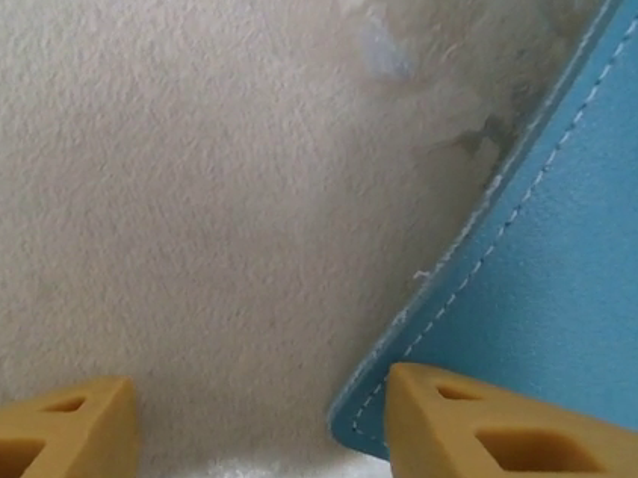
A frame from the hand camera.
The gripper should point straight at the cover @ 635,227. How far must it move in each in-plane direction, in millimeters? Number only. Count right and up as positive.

(+56, +27)

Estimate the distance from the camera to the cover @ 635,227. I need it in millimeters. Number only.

86

